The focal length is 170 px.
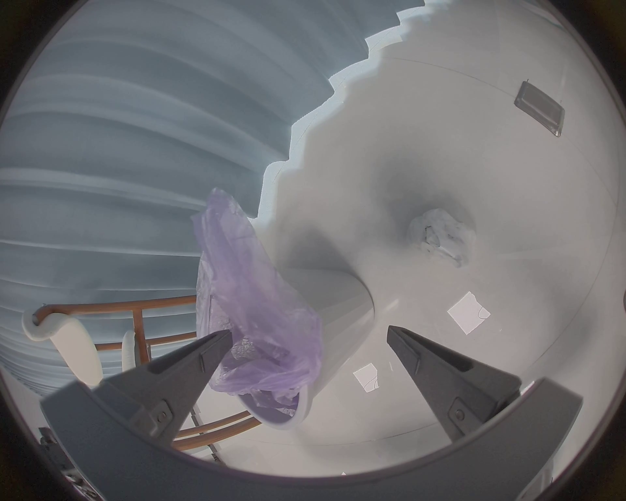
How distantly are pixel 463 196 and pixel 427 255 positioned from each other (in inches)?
4.98

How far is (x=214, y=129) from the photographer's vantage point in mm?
313

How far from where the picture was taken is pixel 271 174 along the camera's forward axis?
1.787ft

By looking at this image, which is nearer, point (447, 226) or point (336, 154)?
point (447, 226)

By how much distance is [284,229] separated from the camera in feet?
1.648

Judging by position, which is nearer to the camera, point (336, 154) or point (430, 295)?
point (430, 295)

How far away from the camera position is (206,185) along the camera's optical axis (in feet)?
1.299

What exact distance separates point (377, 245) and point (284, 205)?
1.025 ft

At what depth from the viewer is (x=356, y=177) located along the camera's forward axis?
35.9cm

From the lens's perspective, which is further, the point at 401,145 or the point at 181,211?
the point at 181,211

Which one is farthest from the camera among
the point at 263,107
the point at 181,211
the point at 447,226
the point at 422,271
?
the point at 181,211

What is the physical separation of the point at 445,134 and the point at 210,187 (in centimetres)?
57.2

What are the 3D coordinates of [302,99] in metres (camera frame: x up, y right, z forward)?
(0.419, -0.028, 0.367)

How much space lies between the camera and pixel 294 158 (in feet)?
1.608

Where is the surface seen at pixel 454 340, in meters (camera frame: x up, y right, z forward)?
(-0.156, 0.253, 0.220)

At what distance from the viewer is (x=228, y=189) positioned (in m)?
0.458

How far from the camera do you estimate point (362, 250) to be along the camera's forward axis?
0.349 m

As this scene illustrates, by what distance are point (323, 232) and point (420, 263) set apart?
0.753 ft

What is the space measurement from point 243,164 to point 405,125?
1.503 feet

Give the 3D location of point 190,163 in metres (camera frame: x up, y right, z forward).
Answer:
(0.231, -0.321, 0.350)

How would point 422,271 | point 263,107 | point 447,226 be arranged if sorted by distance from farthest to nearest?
point 263,107, point 422,271, point 447,226

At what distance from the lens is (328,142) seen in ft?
1.348

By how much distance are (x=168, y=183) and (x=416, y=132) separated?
1.888 feet
